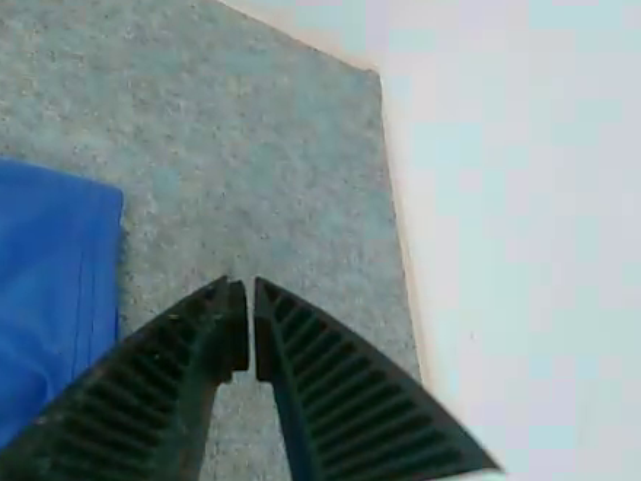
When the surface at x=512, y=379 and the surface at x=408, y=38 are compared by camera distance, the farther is the surface at x=408, y=38.
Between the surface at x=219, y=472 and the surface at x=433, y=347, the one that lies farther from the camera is the surface at x=433, y=347.
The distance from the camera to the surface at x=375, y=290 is 49.3 cm.
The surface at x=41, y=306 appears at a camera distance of 29.8 cm.
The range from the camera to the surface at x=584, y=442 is 42.6 cm.
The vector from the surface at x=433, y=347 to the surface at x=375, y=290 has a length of 6.8 cm.
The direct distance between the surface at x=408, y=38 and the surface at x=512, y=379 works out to 29.0 cm.
